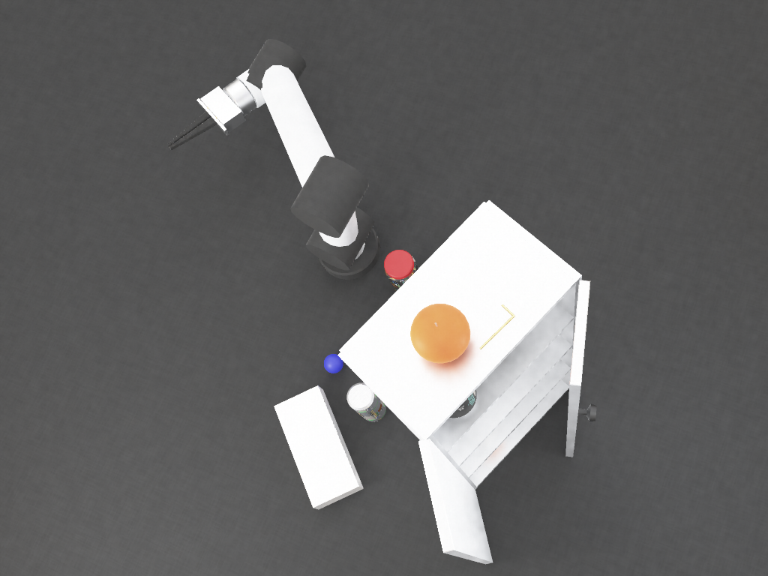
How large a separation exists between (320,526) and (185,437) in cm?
34.8

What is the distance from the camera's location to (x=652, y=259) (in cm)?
179.2

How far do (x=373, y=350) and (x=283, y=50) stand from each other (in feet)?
3.177

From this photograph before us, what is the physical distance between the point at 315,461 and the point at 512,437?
388 mm

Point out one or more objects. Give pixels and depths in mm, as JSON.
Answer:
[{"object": "can", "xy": [366, 402], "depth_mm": 1670}, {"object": "jar", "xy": [399, 268], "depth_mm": 1737}]

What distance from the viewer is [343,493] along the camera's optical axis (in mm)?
1715

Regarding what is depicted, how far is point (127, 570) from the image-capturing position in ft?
5.878

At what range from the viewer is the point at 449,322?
107.2 cm

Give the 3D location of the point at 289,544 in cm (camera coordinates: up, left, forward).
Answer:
(-50.4, 18.7, 174.8)

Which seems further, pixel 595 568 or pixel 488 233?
pixel 595 568

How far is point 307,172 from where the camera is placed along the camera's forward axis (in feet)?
5.308

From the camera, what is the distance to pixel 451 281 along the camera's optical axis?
3.801 ft

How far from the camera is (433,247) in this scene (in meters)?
1.888

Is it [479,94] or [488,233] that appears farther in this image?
[479,94]

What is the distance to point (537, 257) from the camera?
114.7cm

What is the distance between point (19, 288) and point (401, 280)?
922mm

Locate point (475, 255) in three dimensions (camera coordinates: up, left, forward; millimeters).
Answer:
(43, -119, 1164)

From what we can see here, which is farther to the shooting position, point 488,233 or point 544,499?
point 544,499
